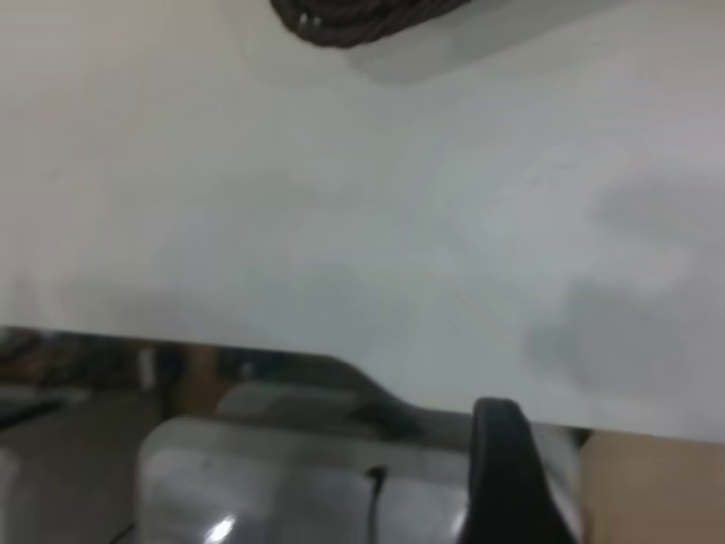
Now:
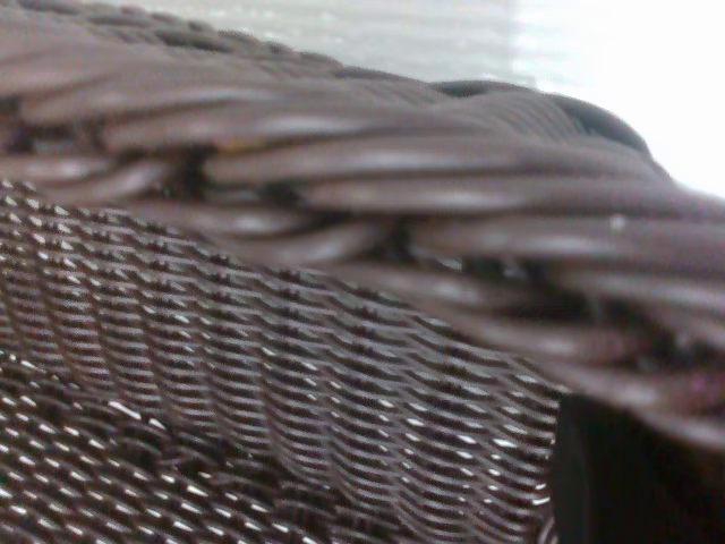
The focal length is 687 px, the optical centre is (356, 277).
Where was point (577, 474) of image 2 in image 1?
on the gripper
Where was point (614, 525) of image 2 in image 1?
on the gripper
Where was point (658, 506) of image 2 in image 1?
on the gripper
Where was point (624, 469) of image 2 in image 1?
on the gripper
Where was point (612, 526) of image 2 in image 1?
on the gripper
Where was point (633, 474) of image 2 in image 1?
on the gripper
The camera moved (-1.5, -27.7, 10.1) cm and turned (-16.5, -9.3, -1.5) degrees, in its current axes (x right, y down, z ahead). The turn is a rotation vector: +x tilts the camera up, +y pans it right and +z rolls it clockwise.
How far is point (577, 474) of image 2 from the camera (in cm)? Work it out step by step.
In image 1: it moves with the camera, so can't triangulate
Depth ≈ 10.5 cm
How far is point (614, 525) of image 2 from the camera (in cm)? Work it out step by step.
In image 1: it moves with the camera, so can't triangulate
Depth ≈ 8.6 cm
